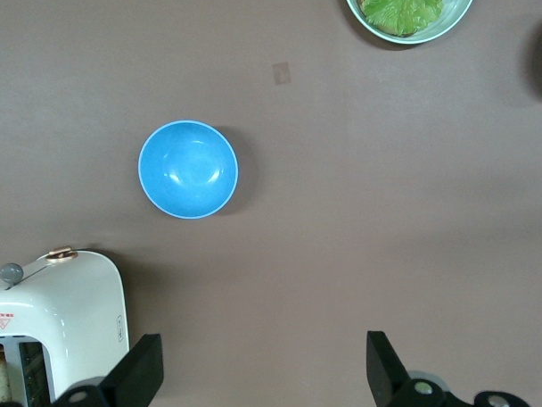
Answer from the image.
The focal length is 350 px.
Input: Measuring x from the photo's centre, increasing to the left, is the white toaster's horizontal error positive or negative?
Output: Positive.
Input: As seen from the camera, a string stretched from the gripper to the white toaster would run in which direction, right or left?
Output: Left.
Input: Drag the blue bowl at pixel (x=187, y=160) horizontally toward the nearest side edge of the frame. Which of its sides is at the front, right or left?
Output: Left.
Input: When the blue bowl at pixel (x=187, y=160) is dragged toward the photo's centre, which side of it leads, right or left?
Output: Right.
